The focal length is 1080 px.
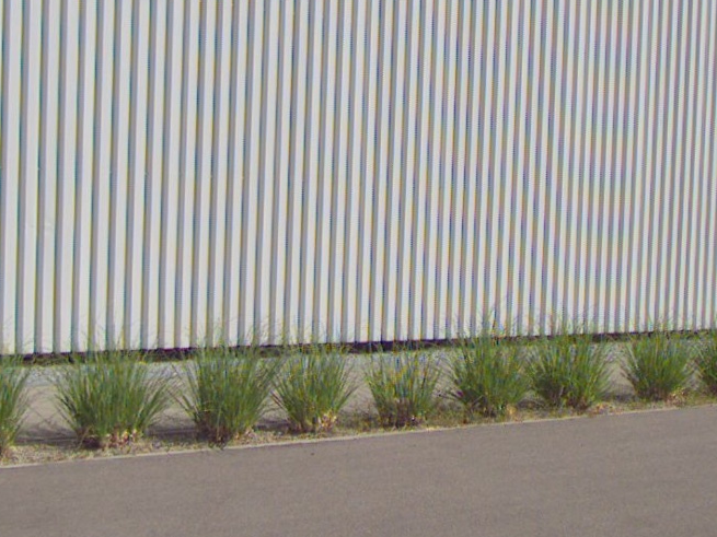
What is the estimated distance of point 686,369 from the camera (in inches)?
367

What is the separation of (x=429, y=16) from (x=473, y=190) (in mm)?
1671

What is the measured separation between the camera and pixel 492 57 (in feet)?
34.8

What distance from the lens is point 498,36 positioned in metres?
10.6

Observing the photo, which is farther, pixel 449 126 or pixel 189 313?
pixel 449 126

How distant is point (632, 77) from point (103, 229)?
6082mm

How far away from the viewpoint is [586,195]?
37.4ft

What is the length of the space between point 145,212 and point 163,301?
73 centimetres

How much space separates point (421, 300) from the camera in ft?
33.8

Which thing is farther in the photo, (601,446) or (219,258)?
(219,258)

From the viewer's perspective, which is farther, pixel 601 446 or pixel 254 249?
pixel 254 249

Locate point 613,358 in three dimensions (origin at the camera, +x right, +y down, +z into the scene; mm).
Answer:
(2030, 691, 8840)

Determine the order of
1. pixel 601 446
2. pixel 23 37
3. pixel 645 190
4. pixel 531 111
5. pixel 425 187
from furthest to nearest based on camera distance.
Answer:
pixel 645 190 > pixel 531 111 > pixel 425 187 > pixel 23 37 > pixel 601 446

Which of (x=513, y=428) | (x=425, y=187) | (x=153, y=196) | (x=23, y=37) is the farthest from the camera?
(x=425, y=187)

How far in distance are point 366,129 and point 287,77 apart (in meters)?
0.94

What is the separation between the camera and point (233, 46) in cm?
906

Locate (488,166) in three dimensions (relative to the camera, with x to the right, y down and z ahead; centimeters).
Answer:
(126, -97, 1066)

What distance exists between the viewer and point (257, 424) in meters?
6.90

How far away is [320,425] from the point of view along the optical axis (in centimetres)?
690

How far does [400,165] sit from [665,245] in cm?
367

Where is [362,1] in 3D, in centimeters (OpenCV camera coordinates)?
(2, -234, 979)

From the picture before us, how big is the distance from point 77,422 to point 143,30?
12.1 feet

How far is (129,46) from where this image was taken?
8586mm
